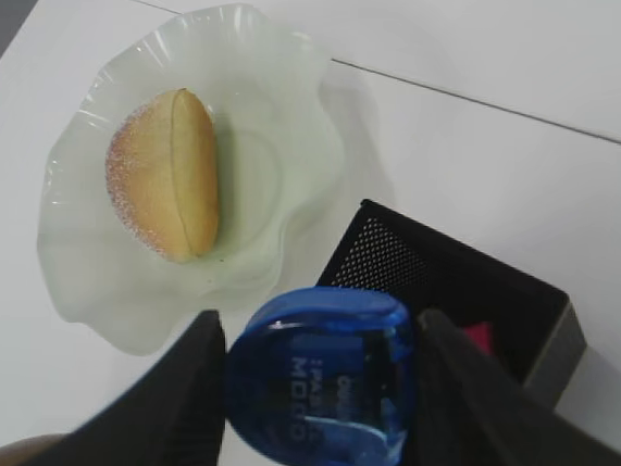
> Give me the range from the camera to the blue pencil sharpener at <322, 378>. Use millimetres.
It's 103 millimetres away.
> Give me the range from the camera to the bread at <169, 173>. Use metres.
It's 0.315 metres away.
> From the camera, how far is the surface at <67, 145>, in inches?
The depth is 14.7 inches.
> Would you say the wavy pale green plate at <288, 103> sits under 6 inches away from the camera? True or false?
False
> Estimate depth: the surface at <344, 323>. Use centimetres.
About 10.1 centimetres.
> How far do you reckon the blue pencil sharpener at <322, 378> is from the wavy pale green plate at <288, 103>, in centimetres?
roughly 25.9 centimetres
